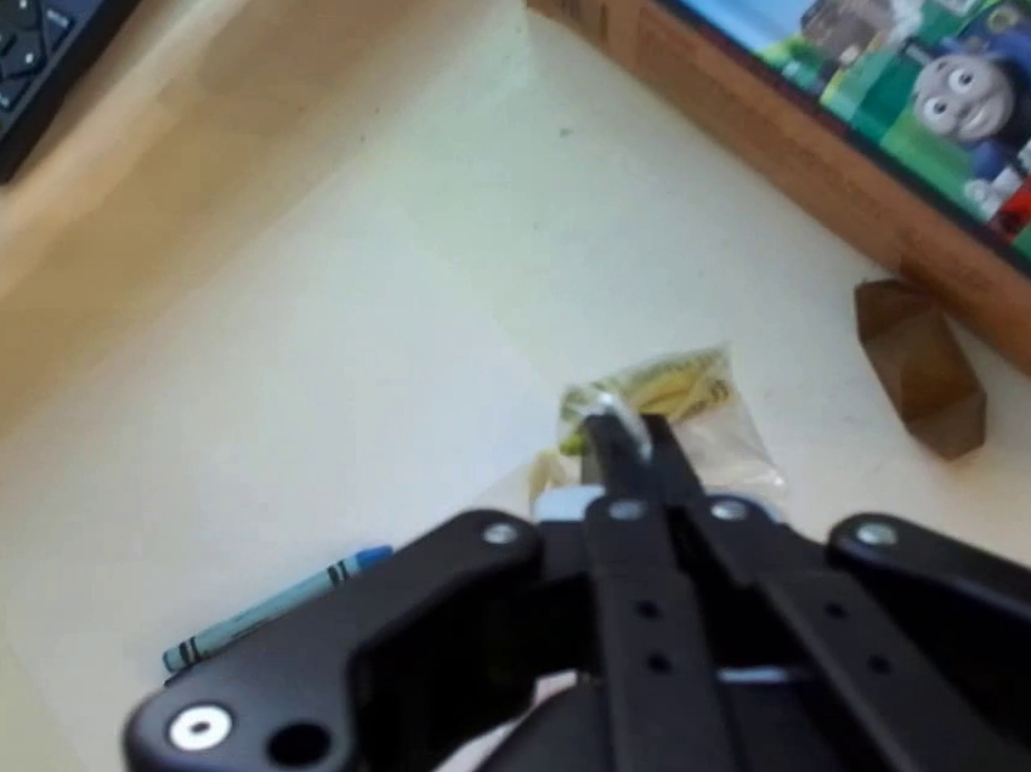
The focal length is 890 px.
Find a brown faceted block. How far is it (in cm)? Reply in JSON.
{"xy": [921, 369], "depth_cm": 29.0}
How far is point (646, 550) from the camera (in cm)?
11.7
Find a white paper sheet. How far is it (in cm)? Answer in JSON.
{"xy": [210, 424], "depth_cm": 34.4}
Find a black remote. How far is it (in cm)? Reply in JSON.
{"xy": [4, 55], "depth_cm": 28.1}
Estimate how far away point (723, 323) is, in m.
0.325
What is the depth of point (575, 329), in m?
0.332
